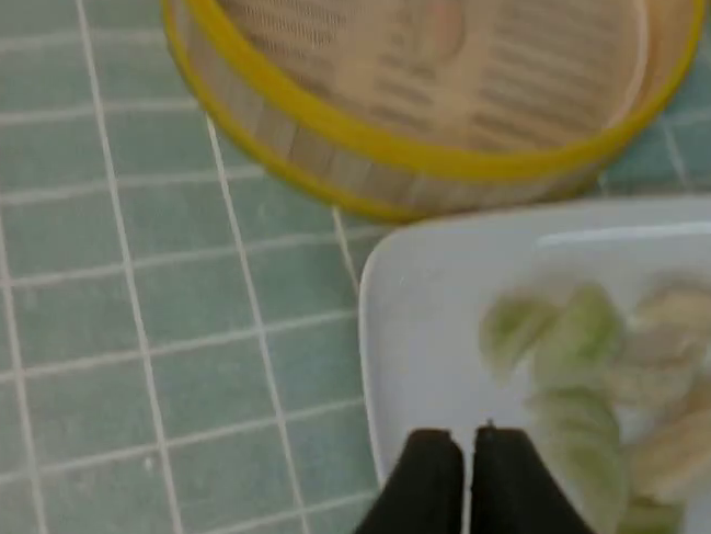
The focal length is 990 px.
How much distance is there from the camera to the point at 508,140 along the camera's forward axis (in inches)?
18.30

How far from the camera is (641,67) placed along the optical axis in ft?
1.63

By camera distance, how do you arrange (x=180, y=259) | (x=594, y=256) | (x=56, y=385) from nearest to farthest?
(x=56, y=385)
(x=180, y=259)
(x=594, y=256)

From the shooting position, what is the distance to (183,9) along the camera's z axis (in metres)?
0.44

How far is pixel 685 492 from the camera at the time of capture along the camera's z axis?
411mm

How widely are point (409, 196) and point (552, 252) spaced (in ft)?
0.25

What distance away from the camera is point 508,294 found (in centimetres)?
45.0

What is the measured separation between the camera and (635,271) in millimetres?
471

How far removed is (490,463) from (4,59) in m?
0.41

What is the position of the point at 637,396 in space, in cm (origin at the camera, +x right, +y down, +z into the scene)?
(12.5, 5.8, 43.2)

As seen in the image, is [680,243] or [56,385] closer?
[56,385]

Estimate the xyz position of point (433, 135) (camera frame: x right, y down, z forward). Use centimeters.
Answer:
(3.6, -6.1, 45.6)

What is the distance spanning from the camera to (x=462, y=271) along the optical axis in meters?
0.45

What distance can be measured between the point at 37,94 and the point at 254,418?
177 millimetres

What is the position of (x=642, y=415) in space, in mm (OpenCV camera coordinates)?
(129, 67, 436)

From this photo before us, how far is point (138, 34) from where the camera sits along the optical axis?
48.3 centimetres

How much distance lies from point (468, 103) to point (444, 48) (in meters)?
0.03

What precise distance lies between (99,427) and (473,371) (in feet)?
0.51

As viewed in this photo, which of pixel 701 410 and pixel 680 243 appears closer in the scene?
pixel 701 410

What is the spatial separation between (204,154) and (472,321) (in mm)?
145

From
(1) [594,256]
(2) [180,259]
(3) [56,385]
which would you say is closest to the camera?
(3) [56,385]

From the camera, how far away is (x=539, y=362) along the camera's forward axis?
43.2 centimetres

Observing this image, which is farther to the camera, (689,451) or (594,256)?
(594,256)
